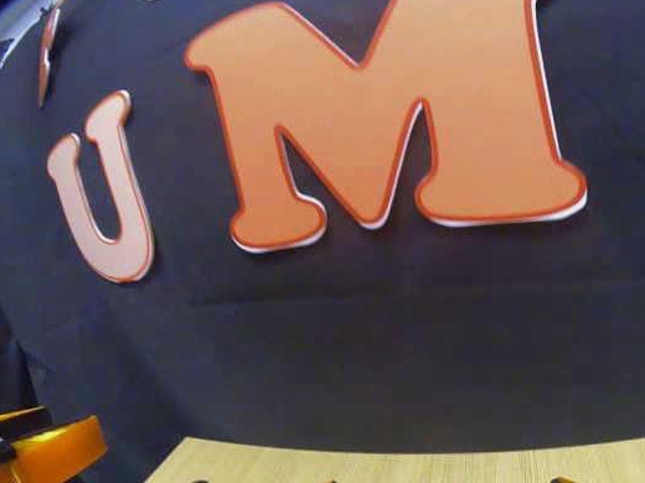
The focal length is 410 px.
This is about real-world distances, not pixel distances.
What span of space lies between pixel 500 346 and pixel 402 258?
0.471 ft

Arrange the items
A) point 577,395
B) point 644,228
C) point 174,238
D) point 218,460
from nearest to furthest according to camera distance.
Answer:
point 644,228 < point 577,395 < point 174,238 < point 218,460

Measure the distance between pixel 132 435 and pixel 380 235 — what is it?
2.108 ft

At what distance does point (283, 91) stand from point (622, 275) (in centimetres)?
36.8

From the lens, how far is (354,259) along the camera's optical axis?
1.241ft

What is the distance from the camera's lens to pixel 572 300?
0.311 metres

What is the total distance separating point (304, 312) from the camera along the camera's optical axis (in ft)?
1.387

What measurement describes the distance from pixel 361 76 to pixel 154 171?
0.260 metres

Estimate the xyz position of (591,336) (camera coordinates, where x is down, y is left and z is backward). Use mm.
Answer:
(98, -262, -315)

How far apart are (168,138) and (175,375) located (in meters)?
0.384

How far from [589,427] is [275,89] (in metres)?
0.563

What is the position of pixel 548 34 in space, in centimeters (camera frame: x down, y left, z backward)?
(-20.8, -15.9, -24.8)

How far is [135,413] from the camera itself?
614 mm

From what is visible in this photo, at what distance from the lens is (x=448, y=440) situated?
1.414 feet

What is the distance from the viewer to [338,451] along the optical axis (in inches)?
20.55

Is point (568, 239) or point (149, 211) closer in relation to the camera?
point (568, 239)

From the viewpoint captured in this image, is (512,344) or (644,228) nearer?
(644,228)

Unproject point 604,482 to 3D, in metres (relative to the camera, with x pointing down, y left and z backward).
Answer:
(0.336, -0.341, -0.314)

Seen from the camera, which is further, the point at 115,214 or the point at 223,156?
the point at 115,214

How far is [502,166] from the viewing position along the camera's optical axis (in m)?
0.294

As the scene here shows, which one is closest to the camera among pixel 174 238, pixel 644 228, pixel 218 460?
pixel 644 228

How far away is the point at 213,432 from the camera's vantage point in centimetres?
58.8

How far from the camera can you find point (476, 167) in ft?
0.991
